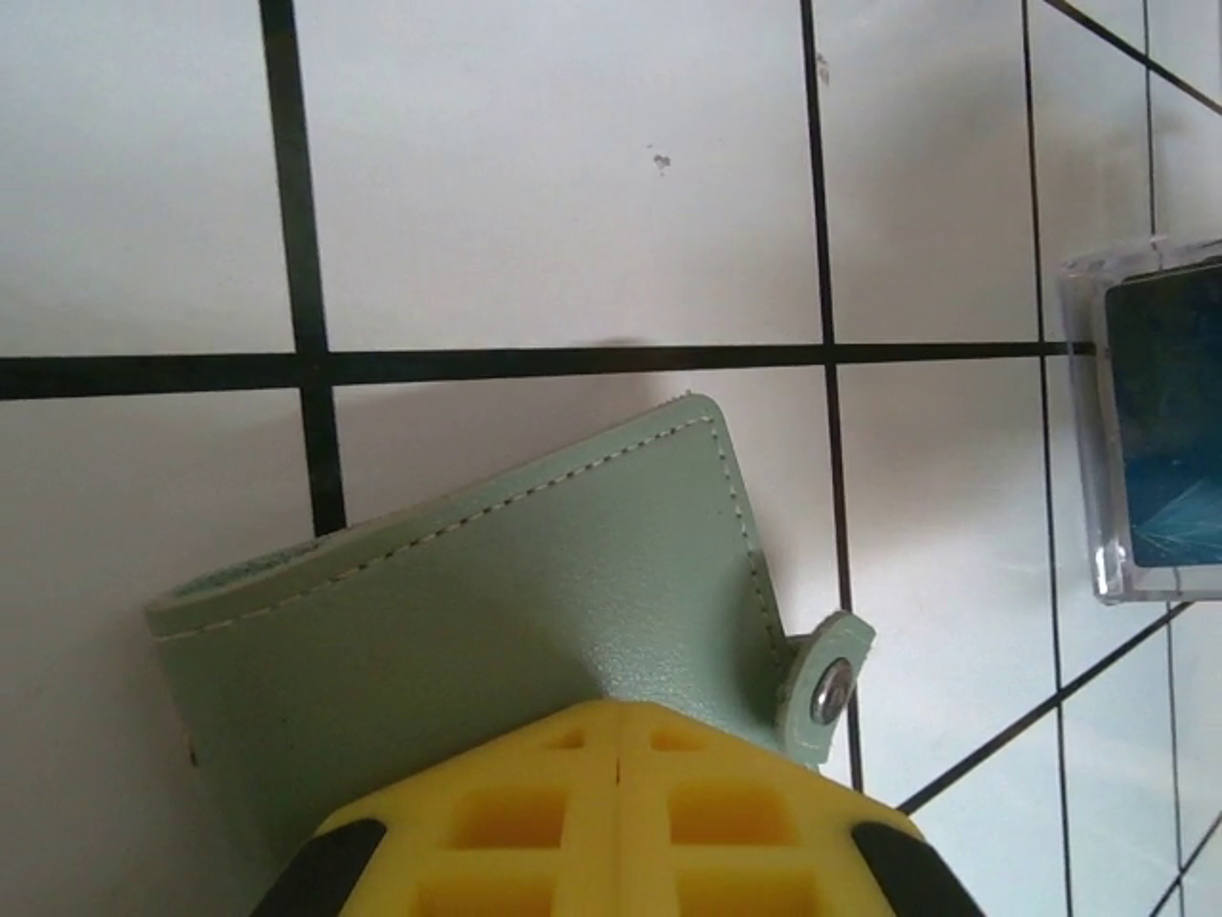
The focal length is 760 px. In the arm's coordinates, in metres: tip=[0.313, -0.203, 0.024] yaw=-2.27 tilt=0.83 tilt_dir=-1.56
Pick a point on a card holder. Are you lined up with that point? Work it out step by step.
Card holder: at (478, 619)
Going straight down, the gripper lands at: (544, 709)
Error right in the picture ≈ -0.020 m
Error up in the picture ≈ 0.017 m
Picture right, in the arm's axes = (cos(yaw), sin(yaw)) = (cos(-2.27), sin(-2.27)) = (-0.644, -0.765)
Picture up, in the arm's axes = (-sin(yaw), cos(yaw)) = (0.765, -0.644)
Move = error right × picture right + error up × picture up = -0.020 × (-0.644, -0.765) + 0.017 × (0.765, -0.644) = (0.026, 0.004) m
Target = tip + move = (0.313, -0.203) + (0.026, 0.004) = (0.339, -0.199) m
Distance to move = √(0.026² + 0.004²) = 0.026 m
Lined up (within 0.02 m)? 0.026 ≥ 0.02, so no
